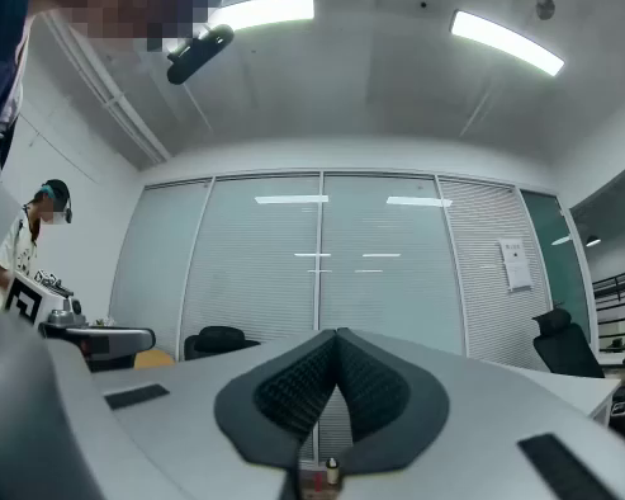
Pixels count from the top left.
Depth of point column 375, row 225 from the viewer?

roughly 1.44 m

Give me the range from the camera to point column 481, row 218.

roughly 1.33 m

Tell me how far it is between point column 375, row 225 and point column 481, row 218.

roughly 1.03 m

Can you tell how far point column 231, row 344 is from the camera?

roughly 1.13 m

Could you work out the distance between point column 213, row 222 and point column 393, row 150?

roughly 1.84 m

